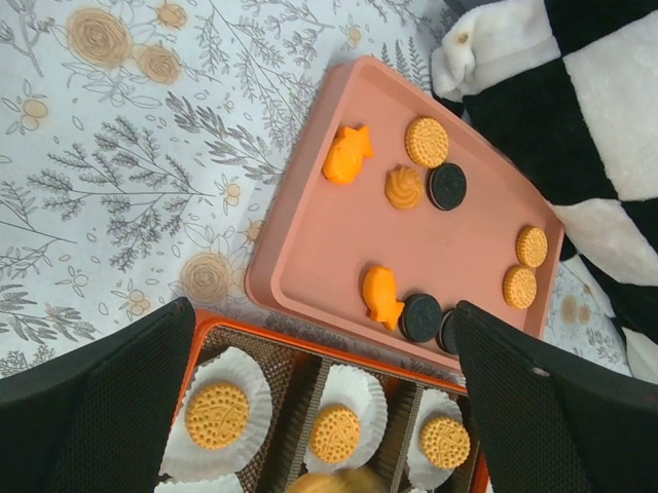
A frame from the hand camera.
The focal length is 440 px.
Q1. In pixel coordinates where y counts downward from the top row, which of the orange cookie @ (218, 410) or the black cookie @ (445, 180) has the smaller y value?
A: the orange cookie
B: the black cookie
A1. B: the black cookie

Q2. If a banner gradually covered the image from the bottom up, which of the black cookie @ (445, 180) or the orange cookie @ (218, 410) would be hidden first?
A: the black cookie
B: the orange cookie
A2. B: the orange cookie

Q3. From the wrist camera's view, on which side of the gripper, left or right, could another object sit without sharing the black cookie @ (445, 180)'s side?
A: right
B: left
A3. B: left

Q4. Counting the orange cookie @ (218, 410) and the black cookie @ (445, 180), how many lie further left in the image than the black cookie @ (445, 180): one or none?
A: one
B: none
A4. A: one

